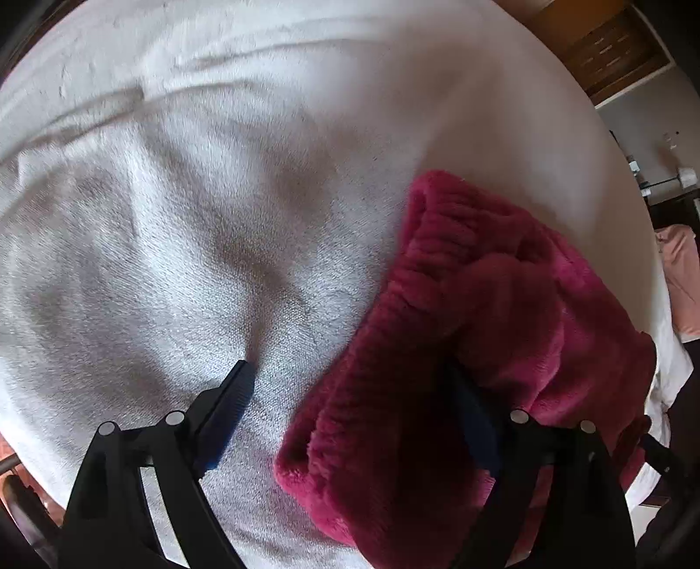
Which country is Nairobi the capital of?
Nairobi is the capital of Kenya.
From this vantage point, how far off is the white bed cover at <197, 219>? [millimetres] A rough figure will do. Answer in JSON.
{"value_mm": 119}
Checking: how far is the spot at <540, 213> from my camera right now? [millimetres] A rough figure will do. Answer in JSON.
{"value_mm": 162}
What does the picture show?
A black two-fingered gripper is over a crumpled dark pink plush cloth lying on a large white fabric surface.
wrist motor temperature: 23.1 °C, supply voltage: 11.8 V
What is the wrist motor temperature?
The wrist motor temperature is 23.1 °C.
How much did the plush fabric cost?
I can't tell its price from the photo.
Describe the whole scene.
A wide white fabric surface, which looks like a bed, fills most of the view, with a bunched-up dark pink fuzzy cloth on it. Two black gripper fingers reach in from the bottom. At the right edge there is a light pink cloth, and something brown and wooden is in the top right corner.
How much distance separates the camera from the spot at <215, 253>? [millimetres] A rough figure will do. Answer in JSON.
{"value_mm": 121}
